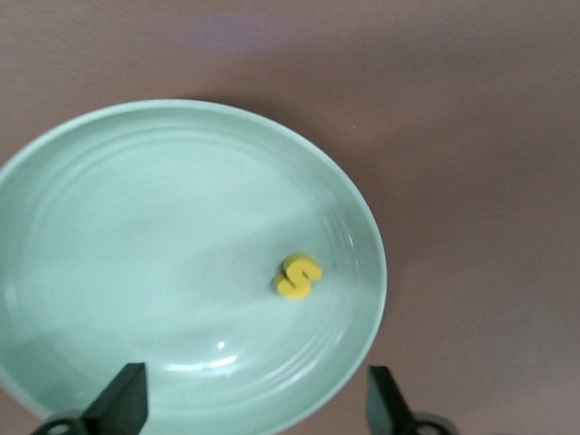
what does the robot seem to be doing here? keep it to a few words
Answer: picking up or placing a small item
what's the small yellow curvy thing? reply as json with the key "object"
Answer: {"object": "letter s"}
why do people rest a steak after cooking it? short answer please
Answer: to keep the juices in
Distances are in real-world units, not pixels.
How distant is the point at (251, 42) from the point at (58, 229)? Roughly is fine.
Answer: 13 centimetres
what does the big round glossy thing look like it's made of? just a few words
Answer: glazed ceramic or plastic
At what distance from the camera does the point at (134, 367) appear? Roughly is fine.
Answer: 14 centimetres
